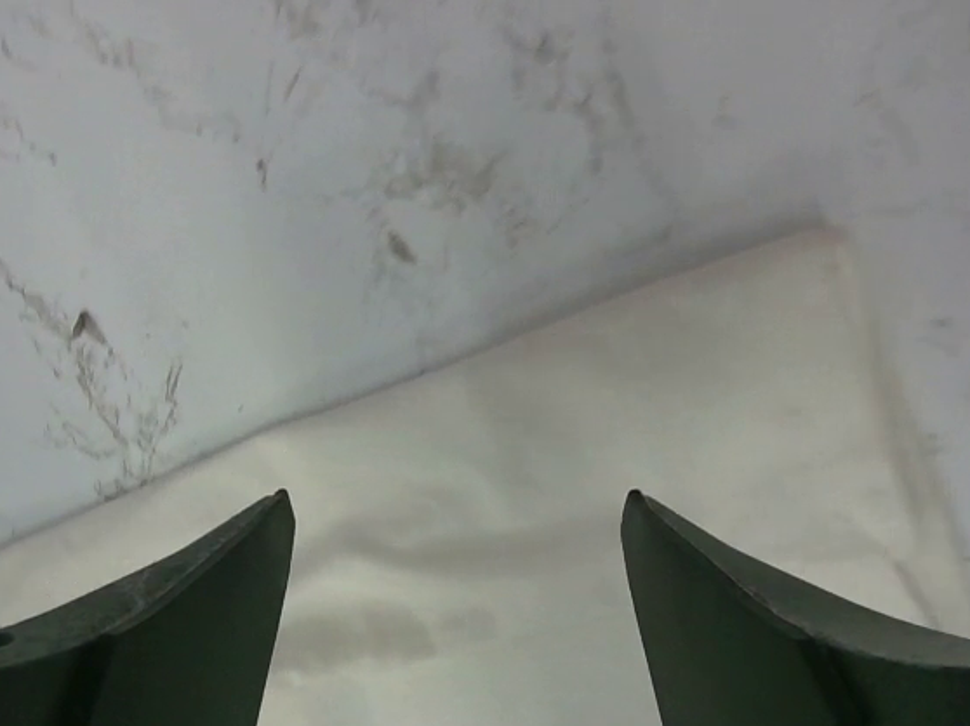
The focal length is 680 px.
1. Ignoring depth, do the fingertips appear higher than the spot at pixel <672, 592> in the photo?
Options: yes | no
yes
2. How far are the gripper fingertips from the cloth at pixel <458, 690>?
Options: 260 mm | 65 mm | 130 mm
130 mm
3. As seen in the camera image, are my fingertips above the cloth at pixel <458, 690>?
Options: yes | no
yes
